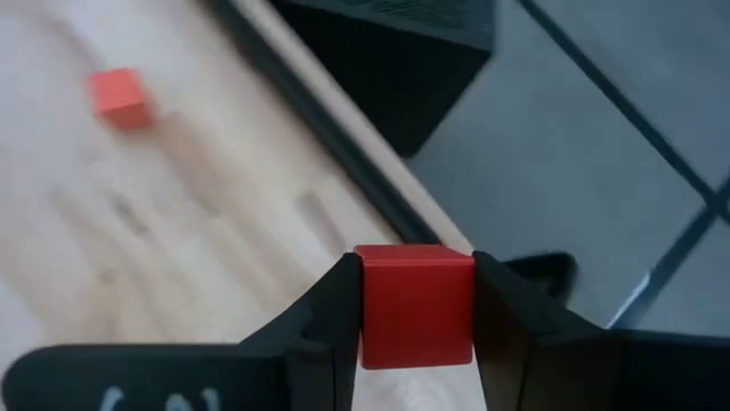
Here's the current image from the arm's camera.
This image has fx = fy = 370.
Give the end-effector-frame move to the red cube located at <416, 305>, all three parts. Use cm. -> Travel 0.2 cm right, 0.2 cm down and 1.5 cm back.
